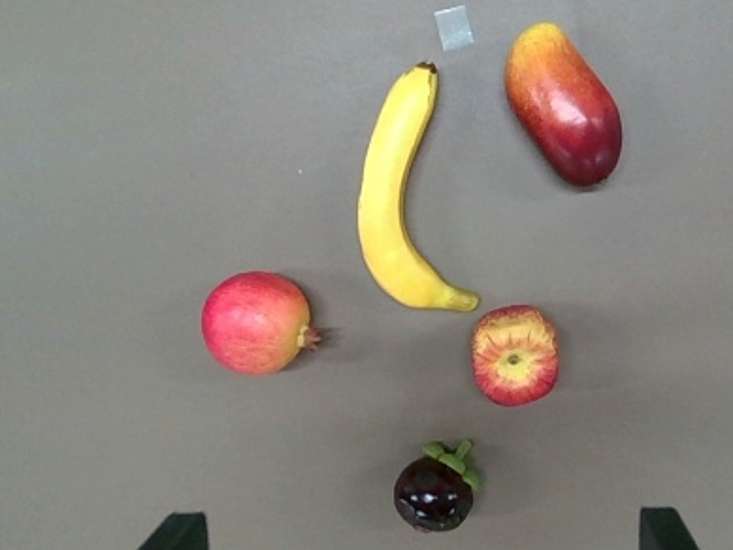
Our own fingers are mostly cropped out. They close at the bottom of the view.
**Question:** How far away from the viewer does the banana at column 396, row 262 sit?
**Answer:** 55.2cm

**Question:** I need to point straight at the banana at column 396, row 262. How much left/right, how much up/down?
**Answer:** 4.9cm to the left, 1.9cm up

